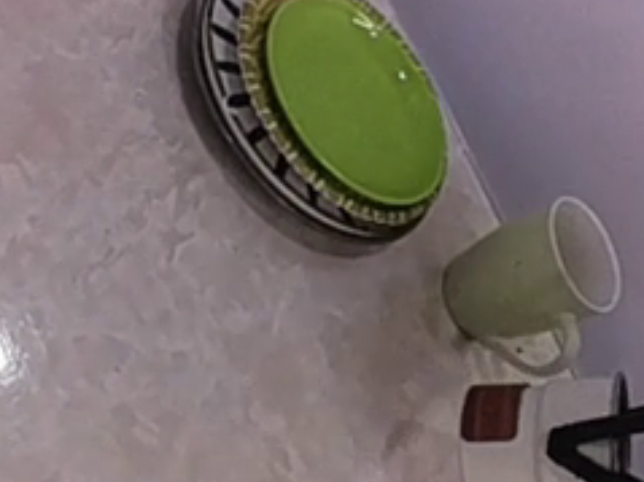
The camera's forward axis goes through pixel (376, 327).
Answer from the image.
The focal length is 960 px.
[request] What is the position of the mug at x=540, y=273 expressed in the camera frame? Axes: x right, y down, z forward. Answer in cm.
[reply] (10.3, -3.4, 59.8)
